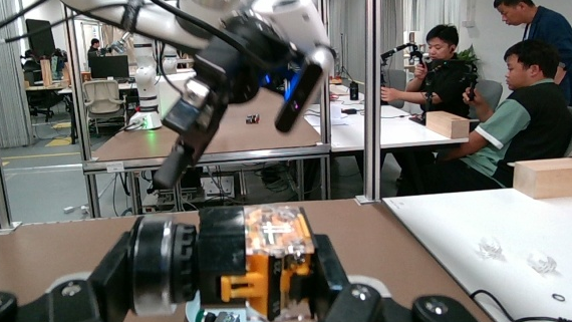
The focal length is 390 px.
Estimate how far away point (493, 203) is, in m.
1.182
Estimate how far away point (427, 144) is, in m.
1.918
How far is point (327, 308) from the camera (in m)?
0.119
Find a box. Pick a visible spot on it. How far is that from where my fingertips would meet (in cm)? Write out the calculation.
Where the fingertips would meet: pixel (228, 251), depth ≈ 16.4 cm
Box: pixel (540, 179), depth ≈ 120.0 cm
Ahead = object depth - fingertip depth = 120.0 - 16.4 = 103.6 cm
Right of the fingertips ≈ 90.3 cm
Down from the fingertips ≈ 15.6 cm
Total distance = √(ahead² + right² + down²) = √(103.6² + 90.3² + 15.6²) = 138.3 cm
